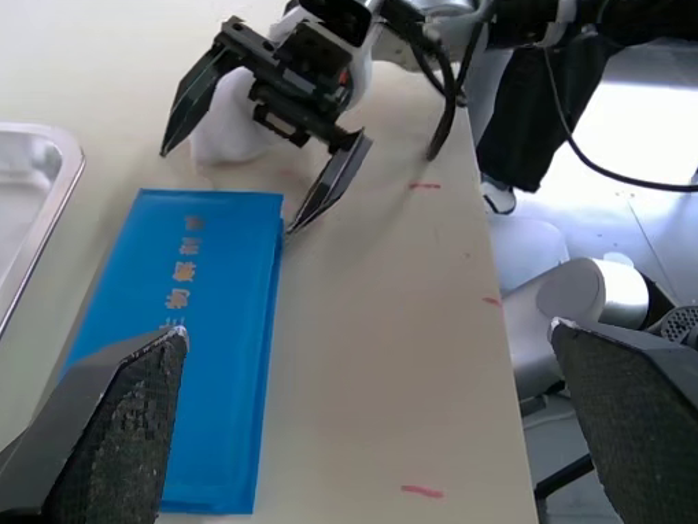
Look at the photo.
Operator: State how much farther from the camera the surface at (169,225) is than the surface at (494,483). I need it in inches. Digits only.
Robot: 2.4
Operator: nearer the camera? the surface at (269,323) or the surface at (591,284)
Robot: surface at (269,323)
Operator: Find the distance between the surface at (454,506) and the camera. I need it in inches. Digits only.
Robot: 8.2
